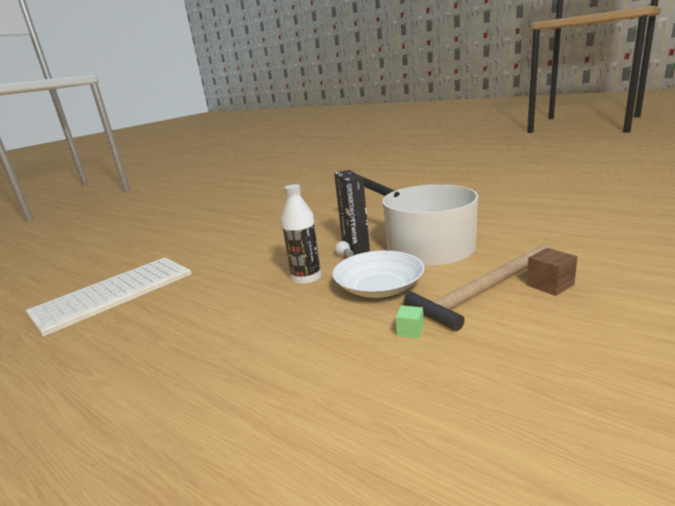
Prompt: Tell me the distance between the camera and the cube at [551, 271].
Response: 740 mm

Prompt: is the bowl at [378, 273] behind the point at [650, 430] depth-wise
Answer yes or no.
Response: Yes

Prompt: Determine whether the bulb at [343, 249] is positioned farther from the camera than the point at [264, 341]. Answer yes or no.
Response: Yes

Prompt: Work out how far the block at [409, 321] is from the camera's viewpoint.
Response: 675 mm

Prompt: Kindly provide the distance between the block at [409, 321] and the bowl at [378, 273].
Response: 228 mm

